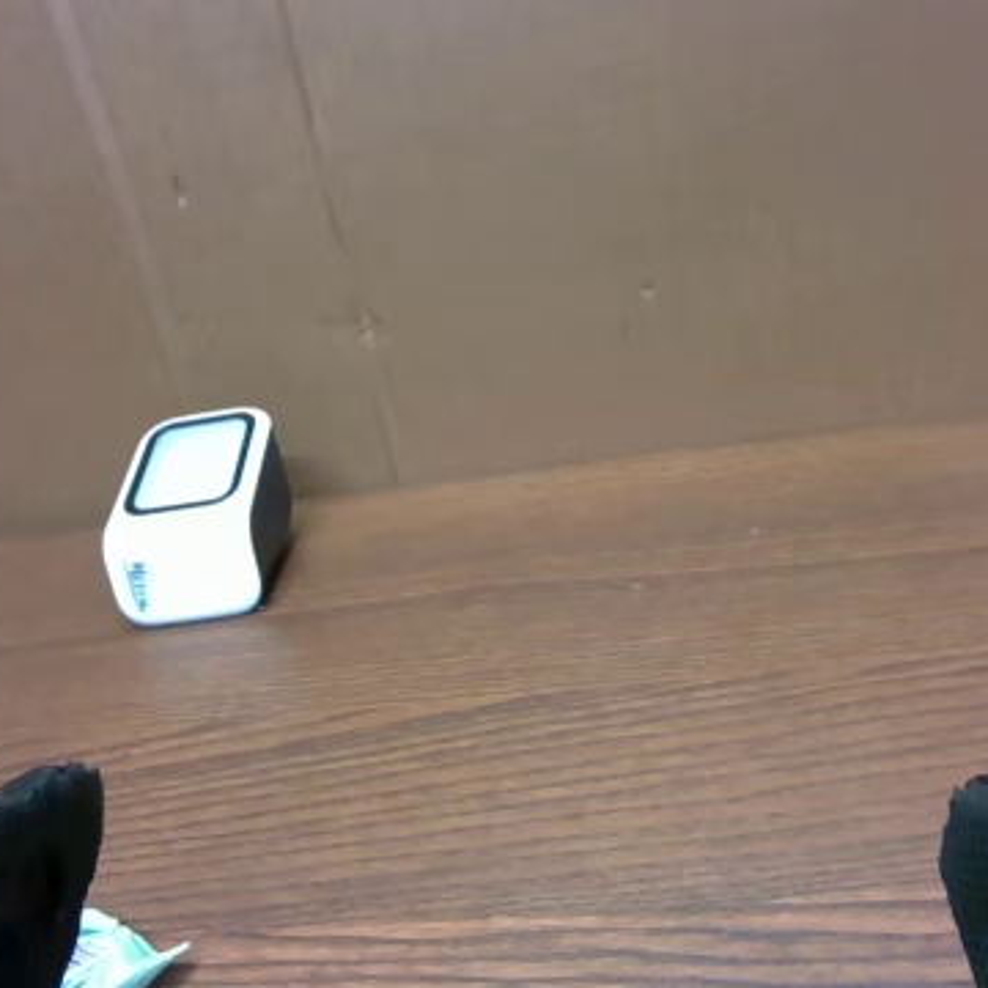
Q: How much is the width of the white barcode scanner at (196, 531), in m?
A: 0.109 meters
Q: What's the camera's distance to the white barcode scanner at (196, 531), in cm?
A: 50.5 centimeters
